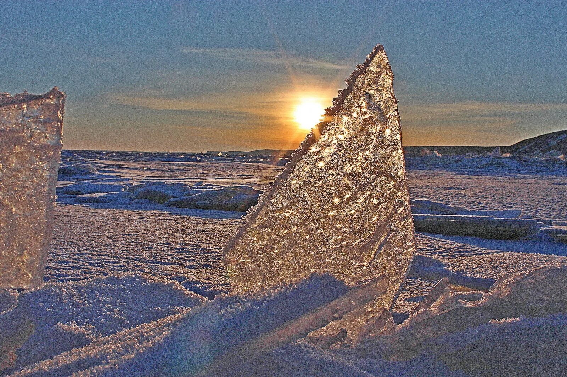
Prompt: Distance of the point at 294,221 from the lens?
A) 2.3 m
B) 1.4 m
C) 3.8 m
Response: B)

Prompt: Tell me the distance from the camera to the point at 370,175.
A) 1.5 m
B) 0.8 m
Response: A)

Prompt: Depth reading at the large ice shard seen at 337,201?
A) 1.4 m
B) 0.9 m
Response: A)

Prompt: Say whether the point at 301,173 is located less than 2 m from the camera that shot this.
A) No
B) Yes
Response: B)

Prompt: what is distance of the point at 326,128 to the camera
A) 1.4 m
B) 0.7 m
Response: A)

